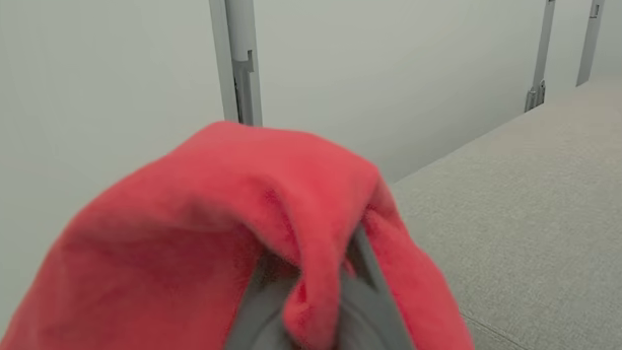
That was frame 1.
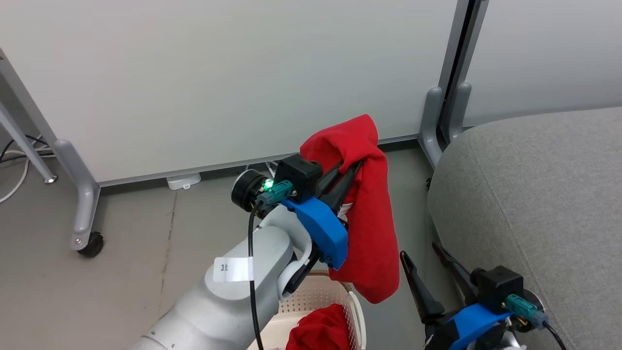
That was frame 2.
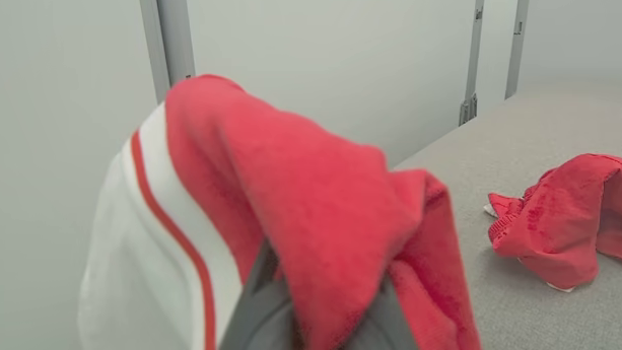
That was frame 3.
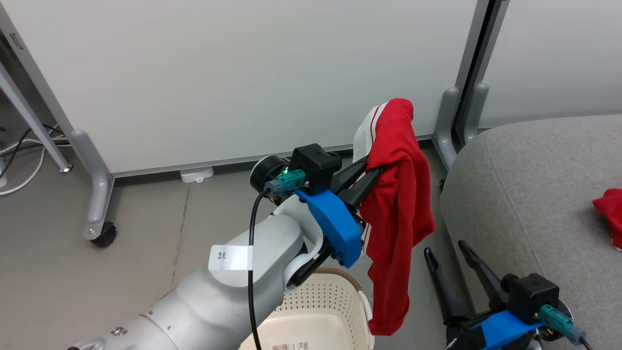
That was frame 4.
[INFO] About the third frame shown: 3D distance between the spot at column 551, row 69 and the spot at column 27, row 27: 54 inches.
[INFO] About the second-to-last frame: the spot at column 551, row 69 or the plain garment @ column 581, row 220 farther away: The spot at column 551, row 69.
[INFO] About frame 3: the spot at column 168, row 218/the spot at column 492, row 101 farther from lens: The spot at column 492, row 101.
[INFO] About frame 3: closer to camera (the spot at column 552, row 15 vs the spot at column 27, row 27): The spot at column 27, row 27.
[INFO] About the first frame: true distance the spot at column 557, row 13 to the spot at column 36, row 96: 56 inches.
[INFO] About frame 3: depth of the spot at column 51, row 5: 23 inches.
